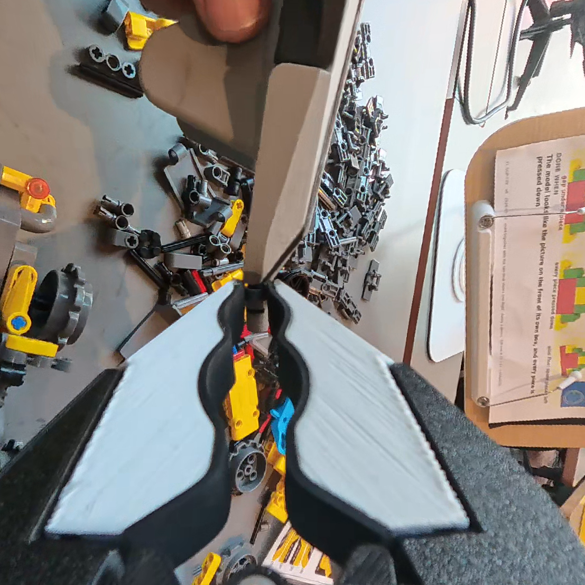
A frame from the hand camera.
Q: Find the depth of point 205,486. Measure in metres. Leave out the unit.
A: 0.066
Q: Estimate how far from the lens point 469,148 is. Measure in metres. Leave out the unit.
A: 0.544
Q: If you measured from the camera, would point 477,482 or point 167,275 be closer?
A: point 477,482
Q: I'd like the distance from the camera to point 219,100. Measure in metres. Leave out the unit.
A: 0.130
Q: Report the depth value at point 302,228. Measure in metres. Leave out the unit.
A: 0.140
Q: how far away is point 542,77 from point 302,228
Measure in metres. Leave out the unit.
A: 2.844
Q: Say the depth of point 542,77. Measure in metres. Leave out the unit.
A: 2.443
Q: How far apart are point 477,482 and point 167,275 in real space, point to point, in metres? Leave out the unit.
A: 0.198
